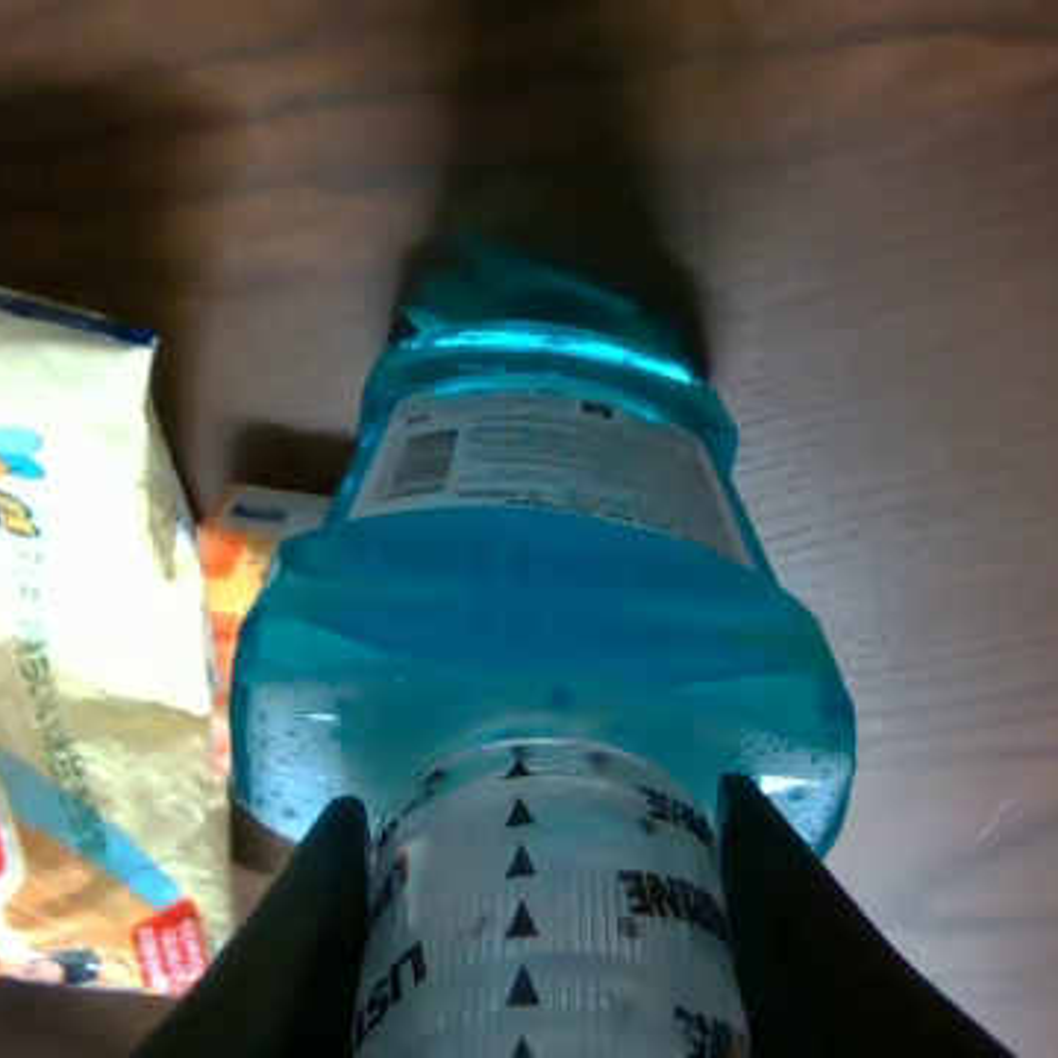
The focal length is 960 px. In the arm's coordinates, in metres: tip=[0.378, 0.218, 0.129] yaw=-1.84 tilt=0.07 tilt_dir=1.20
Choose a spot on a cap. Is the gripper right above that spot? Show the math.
Cap: at (545, 880)
Spot straight below the gripper: (568, 425)
Offset right in the image ≈ 0.003 m
Offset up in the image ≈ 0.014 m (measured in the arm's xy plane; from this camera angle, the point appears below the landing spot)
Image right, in the arm's axes = (cos(yaw), sin(yaw)) = (cos(-1.84), sin(-1.84)) = (-0.266, -0.964)
Image up, in the arm's axes = (-sin(yaw), cos(yaw)) = (0.964, -0.266)
Move = offset right * image right + offset up * image up = 0.003 * (-0.266, -0.964) + 0.014 * (0.964, -0.266) = (0.013, -0.007) m
Target = tip + move = (0.378, 0.218) + (0.013, -0.007) = (0.391, 0.211) m
Distance to move = sqrt(0.013^2 + (-0.007)^2) = 0.015 m
Lined up (within 0.02 m)? 0.015 < 0.02, so yes
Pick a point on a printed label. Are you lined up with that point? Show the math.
Printed label: at (530, 456)
Spot straight below the gripper: (568, 425)
Offset right in the image ≈ -0.003 m
Offset up in the image ≈ 0.023 m (measured in the arm's xy plane; from this camera angle, the point appears below the landing spot)
Image right, in the arm's axes = (cos(yaw), sin(yaw)) = (cos(-1.84), sin(-1.84)) = (-0.266, -0.964)
Image up, in the arm's axes = (-sin(yaw), cos(yaw)) = (0.964, -0.266)
Move = offset right * image right + offset up * image up = -0.003 * (-0.266, -0.964) + 0.023 * (0.964, -0.266) = (0.023, -0.003) m
Target = tip + move = (0.378, 0.218) + (0.023, -0.003) = (0.401, 0.215) m
Distance to move = sqrt(0.023^2 + (-0.003)^2) = 0.023 m
Lined up (within 0.02 m)? 0.023 >= 0.02, so no
